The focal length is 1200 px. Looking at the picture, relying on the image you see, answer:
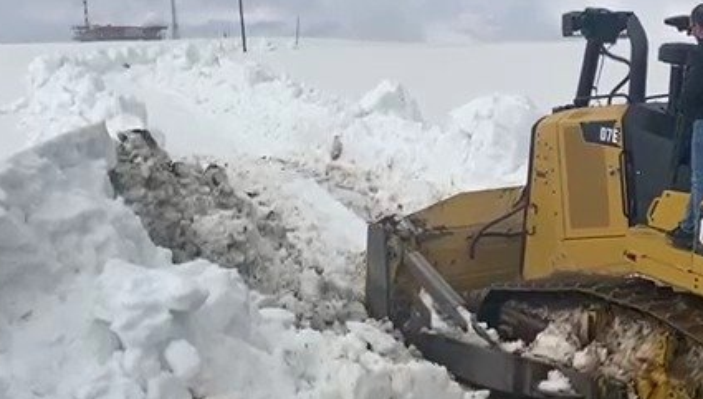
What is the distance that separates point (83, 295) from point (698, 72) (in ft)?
10.5

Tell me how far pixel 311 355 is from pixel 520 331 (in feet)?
7.02

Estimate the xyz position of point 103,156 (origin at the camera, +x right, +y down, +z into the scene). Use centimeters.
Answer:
(-131, -23, 652)

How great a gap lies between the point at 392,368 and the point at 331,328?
2.20 metres

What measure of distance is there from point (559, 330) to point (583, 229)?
0.65 metres

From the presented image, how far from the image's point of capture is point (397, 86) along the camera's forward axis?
1596cm

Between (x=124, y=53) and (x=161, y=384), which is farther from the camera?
(x=124, y=53)

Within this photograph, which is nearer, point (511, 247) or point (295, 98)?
point (511, 247)

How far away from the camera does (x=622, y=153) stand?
6833 mm

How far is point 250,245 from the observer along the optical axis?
8246 mm

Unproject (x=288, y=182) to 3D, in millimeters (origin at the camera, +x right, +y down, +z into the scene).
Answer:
(-598, -158, 11637)

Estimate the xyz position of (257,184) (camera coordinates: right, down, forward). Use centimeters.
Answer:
(-87, -14, 1132)

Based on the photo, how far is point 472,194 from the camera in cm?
830

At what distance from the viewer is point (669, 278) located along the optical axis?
620cm

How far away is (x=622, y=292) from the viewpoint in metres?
6.36

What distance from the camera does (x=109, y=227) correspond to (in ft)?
18.9

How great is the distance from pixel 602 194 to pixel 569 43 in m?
34.2

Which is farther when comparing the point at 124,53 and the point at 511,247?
the point at 124,53

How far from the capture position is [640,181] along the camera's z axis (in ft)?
22.1

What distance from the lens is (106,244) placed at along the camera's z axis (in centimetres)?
569

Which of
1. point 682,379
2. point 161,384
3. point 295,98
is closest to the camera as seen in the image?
point 161,384

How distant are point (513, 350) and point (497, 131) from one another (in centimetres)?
696

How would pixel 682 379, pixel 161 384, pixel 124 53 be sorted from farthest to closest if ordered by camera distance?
pixel 124 53
pixel 682 379
pixel 161 384
